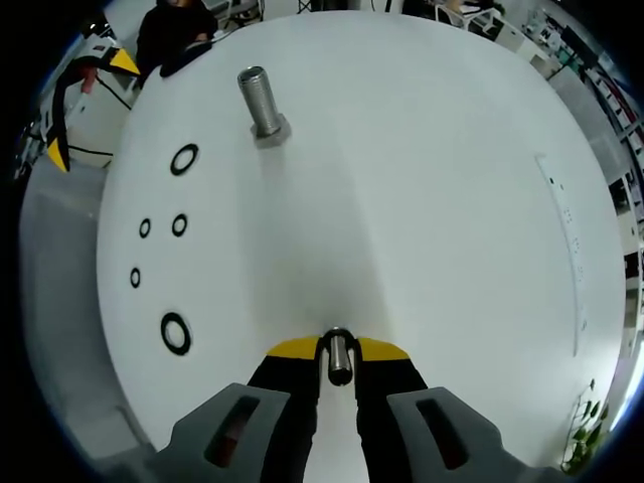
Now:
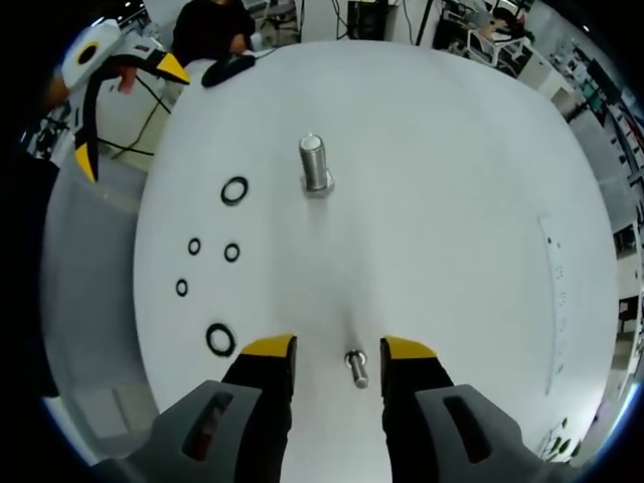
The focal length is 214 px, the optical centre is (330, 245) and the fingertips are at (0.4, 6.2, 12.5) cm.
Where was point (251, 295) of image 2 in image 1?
[201, 271]
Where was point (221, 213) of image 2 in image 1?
[171, 186]
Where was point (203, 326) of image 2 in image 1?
[157, 319]
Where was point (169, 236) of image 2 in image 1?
[123, 224]
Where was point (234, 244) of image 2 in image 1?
[182, 214]
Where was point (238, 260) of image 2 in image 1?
[186, 232]
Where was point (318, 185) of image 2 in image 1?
[270, 128]
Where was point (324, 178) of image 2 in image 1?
[276, 119]
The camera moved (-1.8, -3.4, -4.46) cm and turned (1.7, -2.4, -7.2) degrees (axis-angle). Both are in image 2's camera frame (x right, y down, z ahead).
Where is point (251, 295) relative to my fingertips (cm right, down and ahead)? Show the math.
In image 1: (201, 271)
Lens distortion: too large to triangulate
Depth ≈ 18.4 cm
Right of the camera ≈ -7.3 cm
Down from the camera ≈ 4.6 cm
Offset = (right, down, depth) - fingertips = (-7.3, 4.6, 18.4) - (0.4, 6.2, 12.5) = (-7.7, -1.6, 5.9) cm
Between the fingers? no
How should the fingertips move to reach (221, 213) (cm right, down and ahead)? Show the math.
In image 1: (171, 186)
Lens distortion: too large to triangulate
Depth ≈ 20.4 cm
Right of the camera ≈ -11.5 cm
Down from the camera ≈ -3.4 cm
Offset = (right, down, depth) - fingertips = (-11.5, -3.4, 20.4) - (0.4, 6.2, 12.5) = (-11.9, -9.6, 7.9) cm
Between the fingers? no
